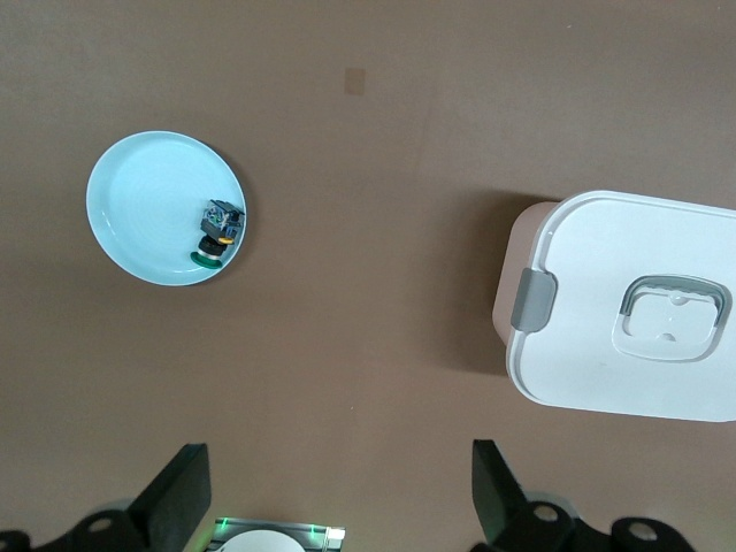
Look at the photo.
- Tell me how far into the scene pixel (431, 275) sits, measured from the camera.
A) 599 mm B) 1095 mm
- A) 599 mm
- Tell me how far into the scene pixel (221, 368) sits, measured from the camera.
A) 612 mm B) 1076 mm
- A) 612 mm
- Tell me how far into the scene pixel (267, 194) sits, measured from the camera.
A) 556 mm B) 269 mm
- A) 556 mm
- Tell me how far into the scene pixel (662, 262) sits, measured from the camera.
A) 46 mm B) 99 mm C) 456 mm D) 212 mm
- C) 456 mm
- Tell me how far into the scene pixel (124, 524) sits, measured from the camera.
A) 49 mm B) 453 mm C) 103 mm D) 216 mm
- C) 103 mm
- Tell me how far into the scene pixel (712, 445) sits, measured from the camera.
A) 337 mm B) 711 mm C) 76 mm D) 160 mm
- B) 711 mm
